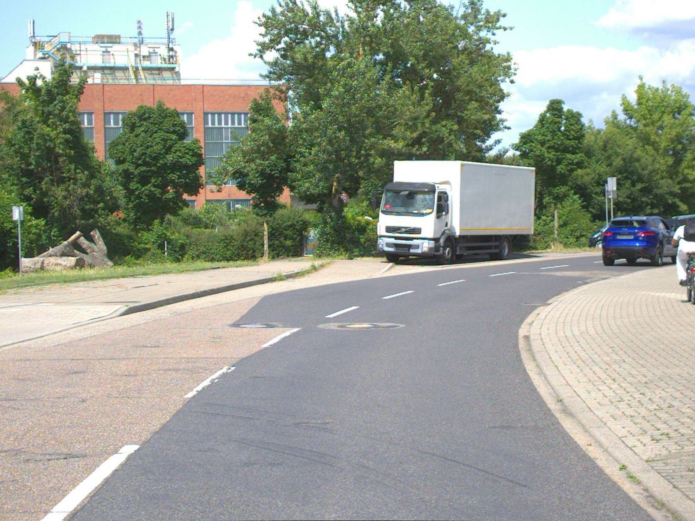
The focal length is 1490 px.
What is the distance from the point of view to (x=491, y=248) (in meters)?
55.4

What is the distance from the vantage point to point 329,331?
72.8ft

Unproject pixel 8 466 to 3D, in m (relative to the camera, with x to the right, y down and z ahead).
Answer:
(-2.22, 1.35, 9.77)

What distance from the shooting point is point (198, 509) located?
824 centimetres

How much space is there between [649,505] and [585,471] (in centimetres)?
105

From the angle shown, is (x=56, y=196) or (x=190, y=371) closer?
(x=190, y=371)

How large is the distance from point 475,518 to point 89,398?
6.35 meters

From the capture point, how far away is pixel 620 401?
13287mm

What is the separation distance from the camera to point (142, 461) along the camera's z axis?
10.0 metres

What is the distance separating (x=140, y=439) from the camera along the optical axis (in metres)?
11.0

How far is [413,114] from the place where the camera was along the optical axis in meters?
52.8

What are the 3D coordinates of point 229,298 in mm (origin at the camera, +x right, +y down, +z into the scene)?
(-2442, 786, 30679)

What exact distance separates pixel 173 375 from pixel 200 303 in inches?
531

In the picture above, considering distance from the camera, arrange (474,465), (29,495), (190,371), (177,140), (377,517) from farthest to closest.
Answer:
(177,140) → (190,371) → (474,465) → (29,495) → (377,517)

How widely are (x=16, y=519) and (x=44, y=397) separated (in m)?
5.95

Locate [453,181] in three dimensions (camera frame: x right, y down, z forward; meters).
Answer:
(3.64, -2.70, 50.95)

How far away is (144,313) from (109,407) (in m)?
13.6

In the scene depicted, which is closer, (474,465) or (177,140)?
(474,465)

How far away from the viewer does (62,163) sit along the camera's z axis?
61373 millimetres

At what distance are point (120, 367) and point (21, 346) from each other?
3.75 metres

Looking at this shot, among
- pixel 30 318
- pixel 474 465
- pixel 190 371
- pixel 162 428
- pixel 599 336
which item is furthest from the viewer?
pixel 30 318

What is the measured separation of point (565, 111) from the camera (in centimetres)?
6800
